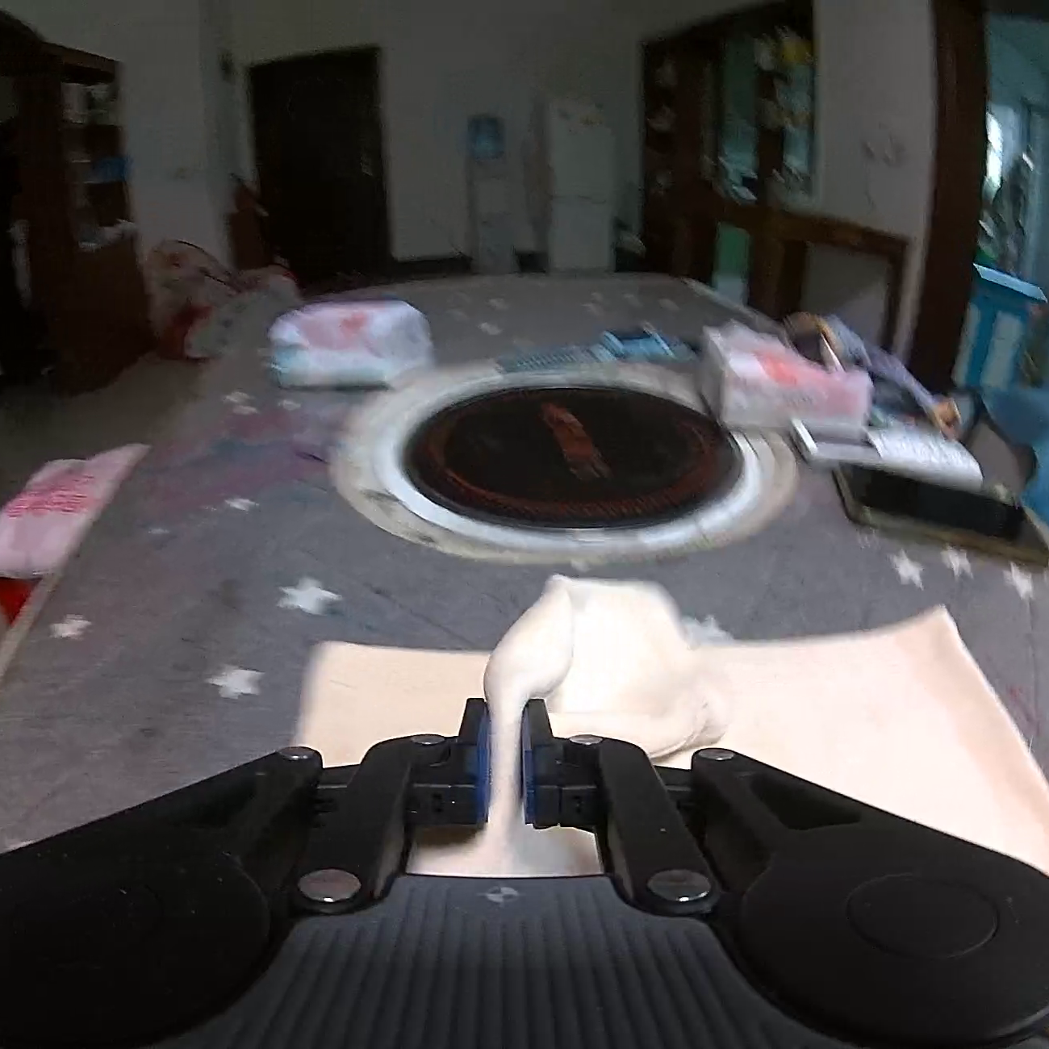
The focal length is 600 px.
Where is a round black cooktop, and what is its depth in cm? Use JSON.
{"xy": [552, 457], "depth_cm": 38.7}
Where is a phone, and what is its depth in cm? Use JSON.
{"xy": [983, 522], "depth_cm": 29.9}
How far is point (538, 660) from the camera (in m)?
0.178
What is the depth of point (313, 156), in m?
3.551
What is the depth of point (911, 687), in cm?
20.4
